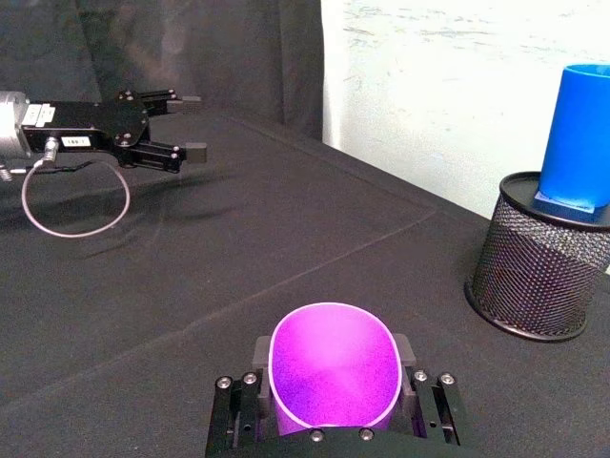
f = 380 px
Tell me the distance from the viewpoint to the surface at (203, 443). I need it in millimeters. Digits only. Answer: 209
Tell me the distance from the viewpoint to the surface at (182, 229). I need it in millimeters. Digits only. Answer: 402
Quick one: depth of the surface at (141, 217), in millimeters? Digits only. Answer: 422
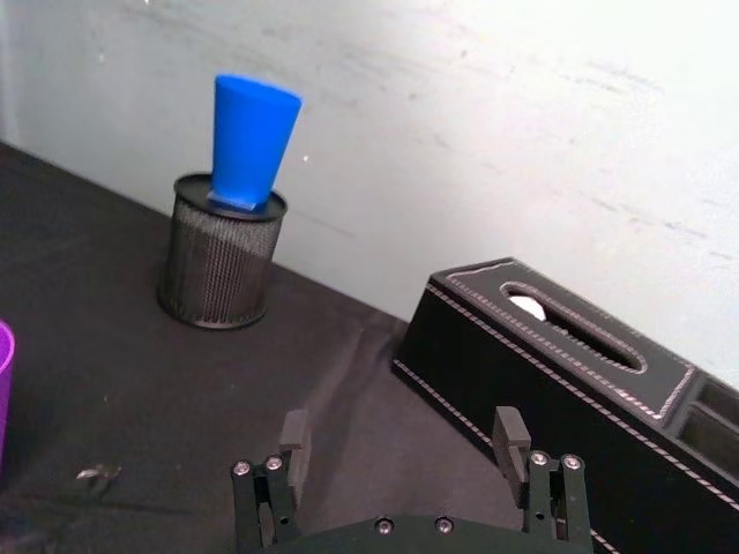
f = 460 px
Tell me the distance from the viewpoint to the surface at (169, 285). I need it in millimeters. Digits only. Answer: 352
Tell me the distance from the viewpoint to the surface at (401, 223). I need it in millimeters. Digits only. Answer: 693
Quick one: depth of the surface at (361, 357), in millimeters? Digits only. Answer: 380
